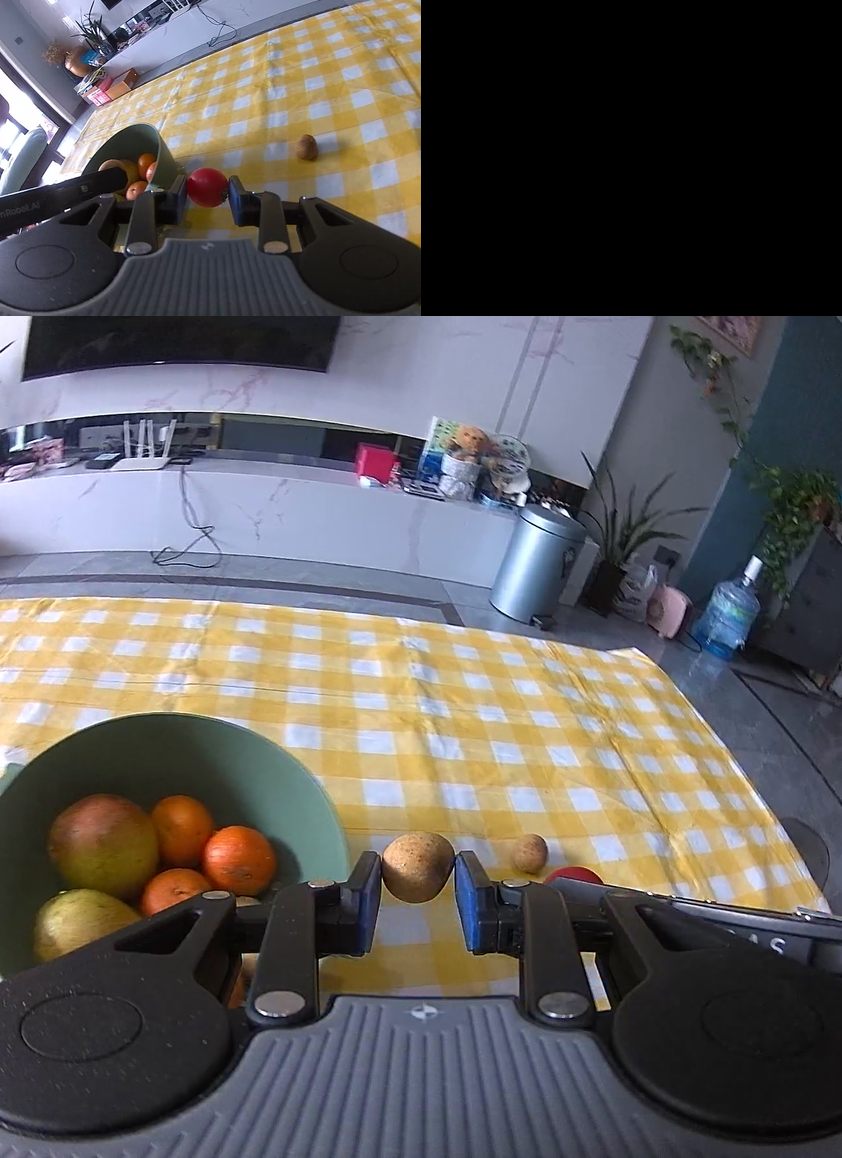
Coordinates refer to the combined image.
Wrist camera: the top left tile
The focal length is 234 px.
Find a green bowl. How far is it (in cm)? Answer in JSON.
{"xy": [165, 153], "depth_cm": 29.0}
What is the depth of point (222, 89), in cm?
44.4
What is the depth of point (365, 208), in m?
0.178
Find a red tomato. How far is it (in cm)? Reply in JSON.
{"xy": [207, 187], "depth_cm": 13.3}
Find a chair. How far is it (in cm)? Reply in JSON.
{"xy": [22, 153], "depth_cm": 81.0}
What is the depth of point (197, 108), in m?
0.449
